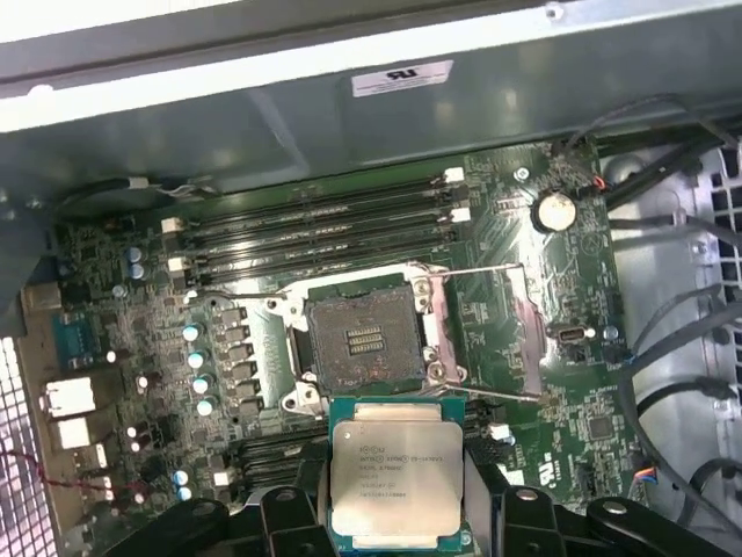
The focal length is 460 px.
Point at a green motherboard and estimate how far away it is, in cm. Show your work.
Position in the image: (179, 289)
Edges: (122, 388), (620, 317)
Size in the image = √((620 − 122)² + (388 − 317)²) = 503 px
Actual size ≈ 28.3 cm
Distance from the camera = focal length × actual size / size in the image = 460 × 28.3 / 503 = 25.9 cm
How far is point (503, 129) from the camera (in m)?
0.226
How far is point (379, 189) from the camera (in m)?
0.250
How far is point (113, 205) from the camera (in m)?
0.237
